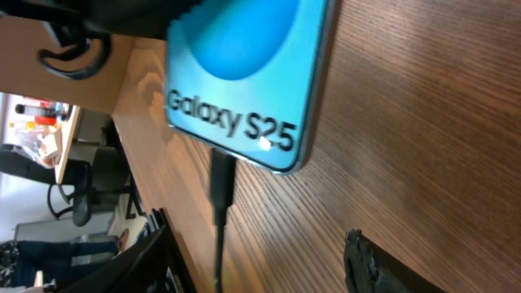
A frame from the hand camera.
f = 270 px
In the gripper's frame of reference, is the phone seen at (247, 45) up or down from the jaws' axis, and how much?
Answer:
Go 2.6 in up.
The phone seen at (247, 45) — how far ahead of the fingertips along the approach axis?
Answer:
0.6 in along the approach axis.
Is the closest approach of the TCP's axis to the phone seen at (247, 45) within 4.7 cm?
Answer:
No.
